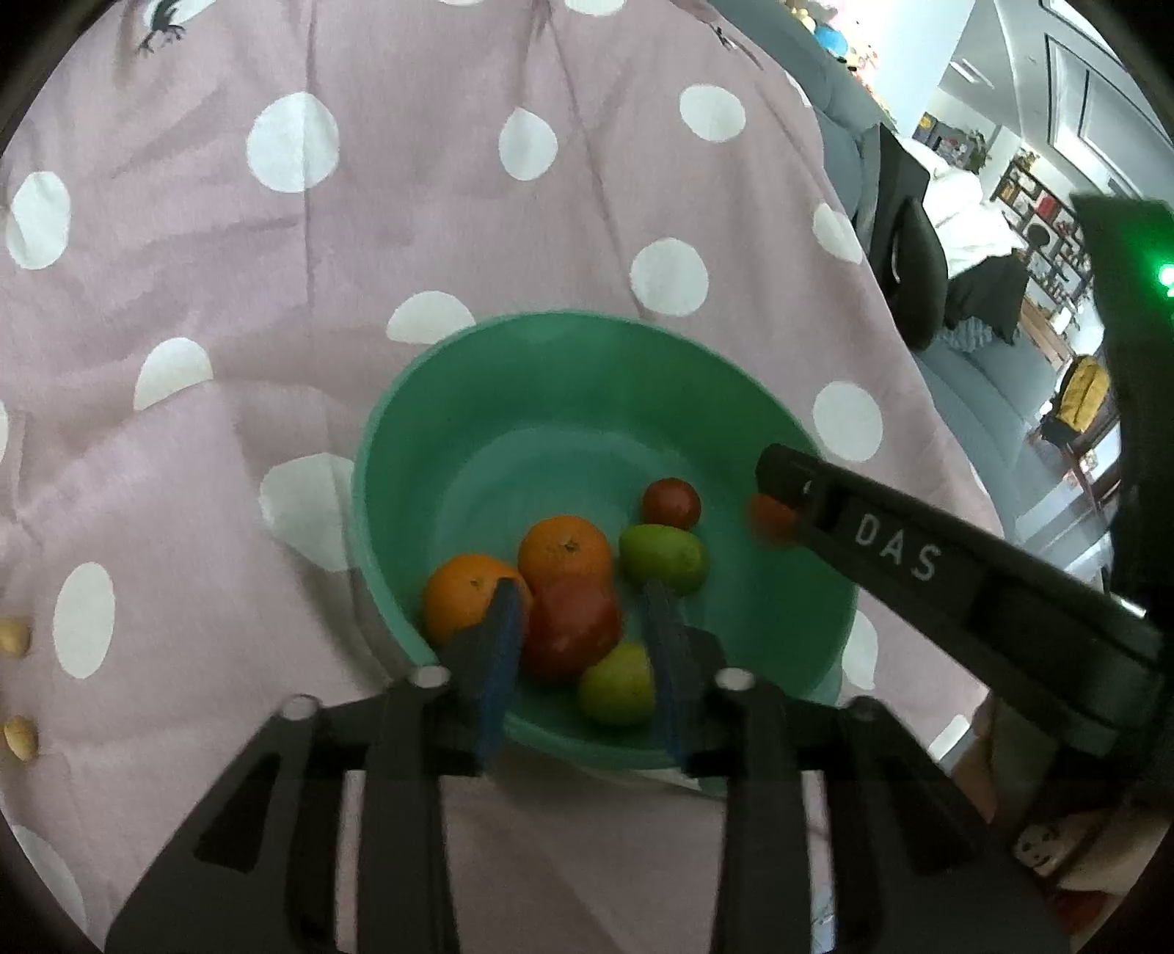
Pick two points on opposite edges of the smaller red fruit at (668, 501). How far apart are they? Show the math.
True size: about 3.1 cm
Edge pixels: (642, 497), (700, 507)
Size in pixels = sqrt((700 - 642)^2 + (507 - 497)^2) = 59 px
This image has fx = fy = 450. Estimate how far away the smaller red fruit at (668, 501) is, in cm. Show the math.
Distance = focal length * true size / size in pixels = 450 * 3.1 / 59 = 23.6 cm
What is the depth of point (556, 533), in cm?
18.8
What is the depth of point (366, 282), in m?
0.28
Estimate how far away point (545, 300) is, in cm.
33.9
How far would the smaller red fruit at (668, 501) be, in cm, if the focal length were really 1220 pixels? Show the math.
Distance = focal length * true size / size in pixels = 1220 * 3.1 / 59 = 64.1 cm
